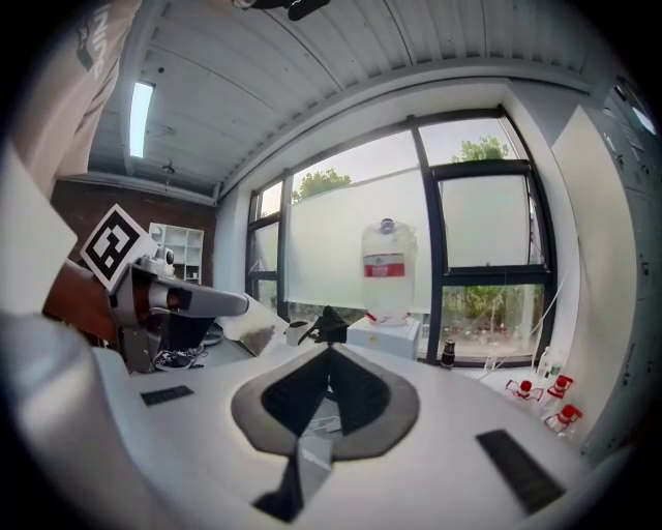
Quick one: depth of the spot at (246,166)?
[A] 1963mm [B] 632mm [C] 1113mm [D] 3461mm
A
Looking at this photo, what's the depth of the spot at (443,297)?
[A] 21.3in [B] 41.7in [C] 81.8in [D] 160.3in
B
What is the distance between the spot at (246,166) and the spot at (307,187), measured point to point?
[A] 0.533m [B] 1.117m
B
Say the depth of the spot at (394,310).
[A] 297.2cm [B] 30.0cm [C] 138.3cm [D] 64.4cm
D
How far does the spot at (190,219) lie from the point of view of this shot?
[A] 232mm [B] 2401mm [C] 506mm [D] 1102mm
B
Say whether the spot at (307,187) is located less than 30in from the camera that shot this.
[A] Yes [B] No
B
